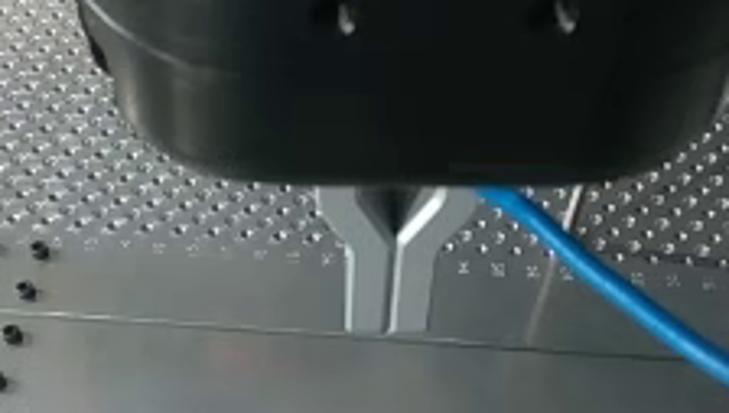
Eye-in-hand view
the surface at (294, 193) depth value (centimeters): 61.2
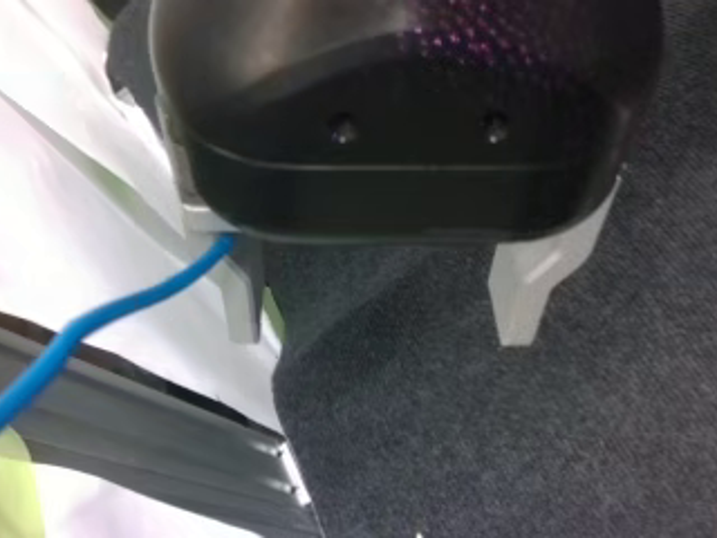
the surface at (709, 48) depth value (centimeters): 51.7
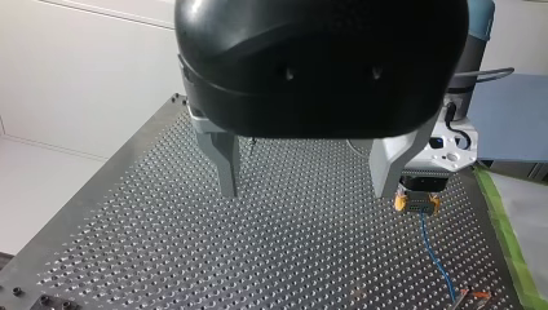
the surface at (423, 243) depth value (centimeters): 74.5
